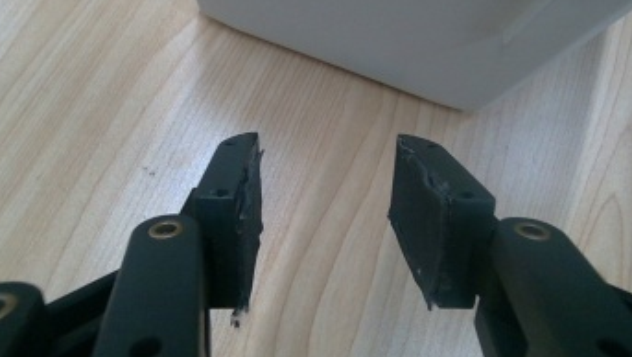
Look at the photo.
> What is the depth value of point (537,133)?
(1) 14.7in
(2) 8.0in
2
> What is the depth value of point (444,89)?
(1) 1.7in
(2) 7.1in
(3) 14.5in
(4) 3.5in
2
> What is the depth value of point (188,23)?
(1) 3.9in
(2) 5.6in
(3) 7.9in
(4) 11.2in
3
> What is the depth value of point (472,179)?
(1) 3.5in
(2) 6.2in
1
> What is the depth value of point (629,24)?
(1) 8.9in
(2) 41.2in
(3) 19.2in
1
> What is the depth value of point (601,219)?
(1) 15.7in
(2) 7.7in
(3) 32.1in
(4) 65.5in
2
